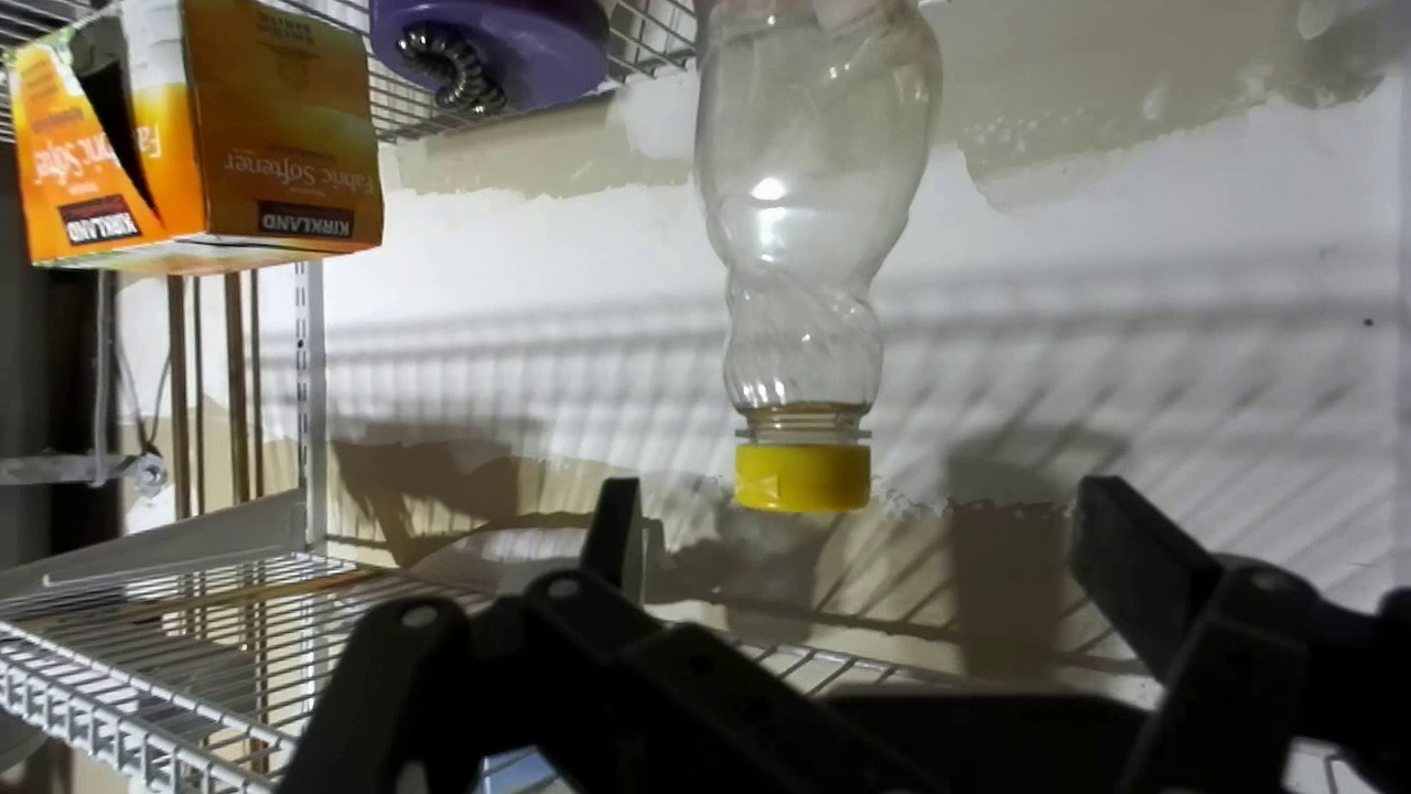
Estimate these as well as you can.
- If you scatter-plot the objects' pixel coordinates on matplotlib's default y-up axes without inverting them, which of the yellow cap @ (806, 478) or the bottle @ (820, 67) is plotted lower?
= the bottle
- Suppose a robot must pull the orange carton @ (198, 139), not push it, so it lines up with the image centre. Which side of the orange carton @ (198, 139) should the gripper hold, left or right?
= right
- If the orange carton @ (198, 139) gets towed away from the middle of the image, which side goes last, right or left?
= right
